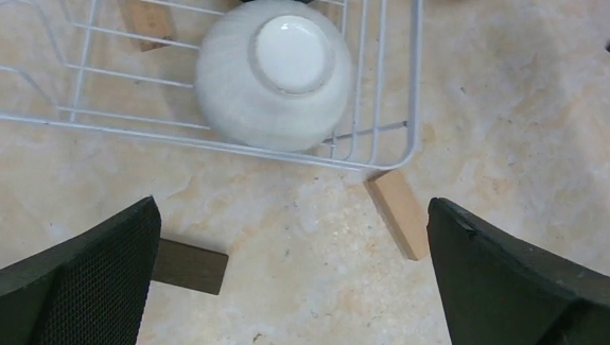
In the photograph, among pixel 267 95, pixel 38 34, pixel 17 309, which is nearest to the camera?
pixel 17 309

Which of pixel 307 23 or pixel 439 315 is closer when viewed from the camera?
pixel 307 23

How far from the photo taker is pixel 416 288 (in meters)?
0.393

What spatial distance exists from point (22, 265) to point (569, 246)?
466 millimetres

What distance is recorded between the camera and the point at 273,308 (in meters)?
0.360

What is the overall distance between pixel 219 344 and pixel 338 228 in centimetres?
12.8

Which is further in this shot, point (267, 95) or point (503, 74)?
point (503, 74)

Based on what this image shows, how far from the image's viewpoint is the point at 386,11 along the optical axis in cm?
41.3

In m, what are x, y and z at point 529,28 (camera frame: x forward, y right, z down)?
(0.453, 0.224, -0.144)

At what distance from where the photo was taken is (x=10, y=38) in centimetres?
32.6

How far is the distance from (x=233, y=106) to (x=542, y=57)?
33.2 cm

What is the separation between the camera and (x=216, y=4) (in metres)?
0.371

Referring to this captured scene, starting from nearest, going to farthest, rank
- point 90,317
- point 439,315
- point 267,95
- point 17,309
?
point 17,309 < point 90,317 < point 267,95 < point 439,315

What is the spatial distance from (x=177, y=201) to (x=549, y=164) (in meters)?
0.345

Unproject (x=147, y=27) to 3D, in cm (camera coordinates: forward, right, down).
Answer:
(34.1, -12.0, -11.1)

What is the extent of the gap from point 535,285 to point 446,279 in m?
0.050

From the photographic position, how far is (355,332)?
1.231ft

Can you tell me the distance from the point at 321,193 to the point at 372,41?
0.144 metres

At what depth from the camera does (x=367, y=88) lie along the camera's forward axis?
400 mm

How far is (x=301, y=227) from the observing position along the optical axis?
372 millimetres

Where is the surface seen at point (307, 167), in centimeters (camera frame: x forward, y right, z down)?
(37.8, 0.1, -0.5)

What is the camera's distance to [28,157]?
32.3 cm

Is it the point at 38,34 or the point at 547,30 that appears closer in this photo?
the point at 38,34
